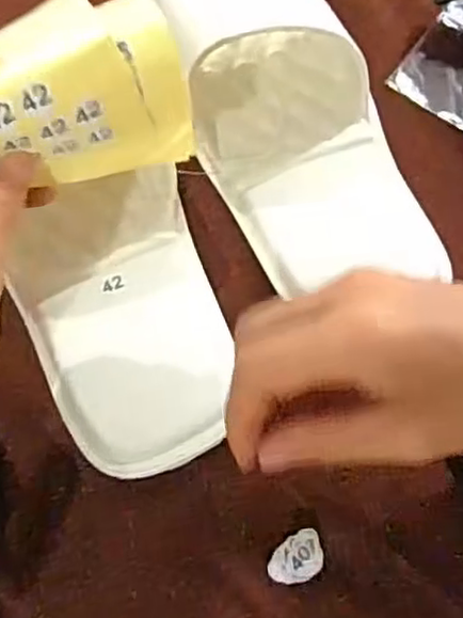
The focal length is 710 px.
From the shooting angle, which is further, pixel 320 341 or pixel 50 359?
pixel 50 359

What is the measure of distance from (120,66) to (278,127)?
13.6 centimetres

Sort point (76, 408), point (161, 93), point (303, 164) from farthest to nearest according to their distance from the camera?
point (303, 164) > point (76, 408) > point (161, 93)

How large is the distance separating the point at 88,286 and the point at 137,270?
2.5 centimetres

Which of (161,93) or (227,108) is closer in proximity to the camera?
(161,93)

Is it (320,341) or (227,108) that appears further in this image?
(227,108)

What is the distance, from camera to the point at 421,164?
38.3 cm

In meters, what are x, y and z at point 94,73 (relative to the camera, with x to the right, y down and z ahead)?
(-0.049, -0.085, 0.255)

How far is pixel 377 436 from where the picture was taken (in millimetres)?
254

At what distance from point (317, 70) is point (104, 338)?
0.184 metres

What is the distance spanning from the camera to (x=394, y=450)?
0.834 ft

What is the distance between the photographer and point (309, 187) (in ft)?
1.172

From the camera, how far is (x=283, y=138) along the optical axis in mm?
375

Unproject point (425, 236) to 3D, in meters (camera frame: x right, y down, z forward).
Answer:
(0.096, -0.036, 0.348)

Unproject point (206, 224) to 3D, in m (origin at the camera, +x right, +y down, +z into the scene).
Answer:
(-0.013, -0.045, 0.376)

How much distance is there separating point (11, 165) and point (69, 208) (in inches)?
3.87

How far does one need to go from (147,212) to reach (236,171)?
0.051 metres

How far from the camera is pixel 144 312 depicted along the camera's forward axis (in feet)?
1.136

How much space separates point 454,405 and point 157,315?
0.519 ft

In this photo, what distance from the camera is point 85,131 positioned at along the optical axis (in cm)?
26.8

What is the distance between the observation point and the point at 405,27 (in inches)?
15.86

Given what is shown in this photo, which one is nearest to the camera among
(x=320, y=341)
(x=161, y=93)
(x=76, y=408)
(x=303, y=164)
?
(x=320, y=341)

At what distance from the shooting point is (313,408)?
0.254 meters
